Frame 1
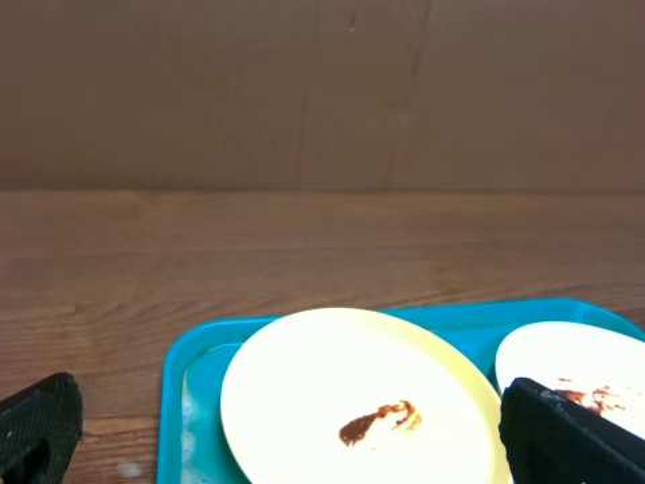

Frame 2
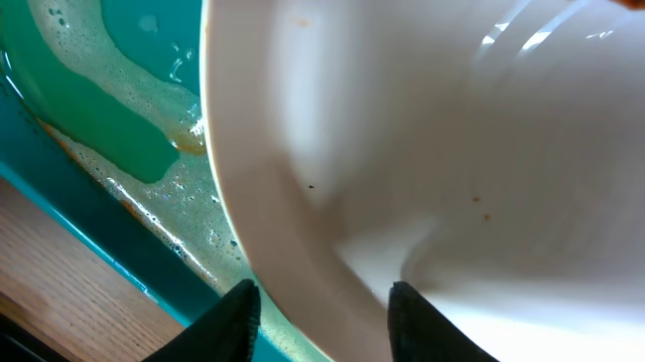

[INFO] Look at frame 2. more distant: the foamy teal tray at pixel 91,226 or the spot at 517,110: The foamy teal tray at pixel 91,226.
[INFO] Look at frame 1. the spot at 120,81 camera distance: 501 mm.
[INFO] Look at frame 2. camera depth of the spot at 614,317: 94 mm.
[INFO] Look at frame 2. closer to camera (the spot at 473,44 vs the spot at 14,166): The spot at 473,44.
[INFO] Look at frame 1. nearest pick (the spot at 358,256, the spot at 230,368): The spot at 230,368.
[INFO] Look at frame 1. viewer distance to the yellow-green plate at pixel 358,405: 300 mm.
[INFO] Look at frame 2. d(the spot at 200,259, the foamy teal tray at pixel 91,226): 36 mm.
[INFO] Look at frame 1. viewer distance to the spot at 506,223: 625 mm.
